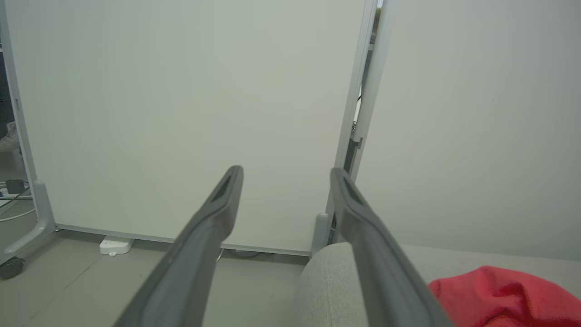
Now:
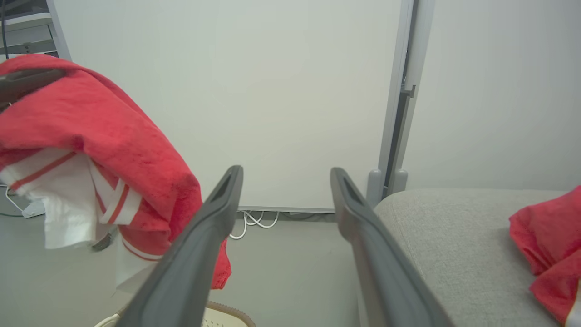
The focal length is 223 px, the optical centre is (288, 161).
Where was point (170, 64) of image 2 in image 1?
[122, 85]
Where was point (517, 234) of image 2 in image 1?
hidden
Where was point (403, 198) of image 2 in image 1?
[337, 252]
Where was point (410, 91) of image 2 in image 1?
[358, 143]
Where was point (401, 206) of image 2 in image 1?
[332, 261]
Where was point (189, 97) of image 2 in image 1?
[138, 120]
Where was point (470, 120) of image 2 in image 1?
[409, 174]
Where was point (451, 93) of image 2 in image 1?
[394, 148]
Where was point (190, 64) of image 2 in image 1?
[144, 88]
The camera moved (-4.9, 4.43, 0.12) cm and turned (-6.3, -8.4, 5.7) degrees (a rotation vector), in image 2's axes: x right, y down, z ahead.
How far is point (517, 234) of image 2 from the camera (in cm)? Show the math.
In image 1: hidden, so can't triangulate
Estimated depth ≈ 24.9 cm
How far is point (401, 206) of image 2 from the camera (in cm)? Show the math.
In image 1: (332, 261)
Lens distortion: small
With the camera's turn undone = (332, 261) rotated by (6.3, 8.4, -5.7) degrees = (373, 230)
Shift in x = 373 - 401 = -28 px
Pixels from centre = 373 - 288 = 85 px
Depth = (focal length * move right - pixels from centre * move ahead) / shift = (223 * (-4.9) - 85 * 0.12) / (-28) = (-1092.7 - 10.2) / (-28) = -1102.9 / (-28) = 39.4 cm
